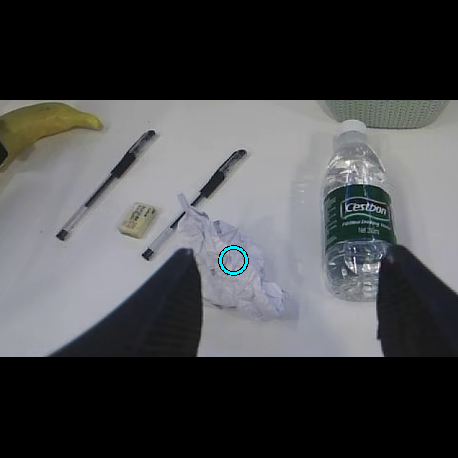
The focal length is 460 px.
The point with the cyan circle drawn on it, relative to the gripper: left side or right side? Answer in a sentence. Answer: To center on the point with the cyan circle drawn on it, the arm must translate left.
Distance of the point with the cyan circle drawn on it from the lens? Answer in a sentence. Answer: The camera sees the point with the cyan circle drawn on it at a depth of 14.4 in.
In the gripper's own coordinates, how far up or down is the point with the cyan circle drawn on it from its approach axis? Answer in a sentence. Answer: To line the gripper up with the point with the cyan circle drawn on it in its own frame, it must move 5.8 in down.
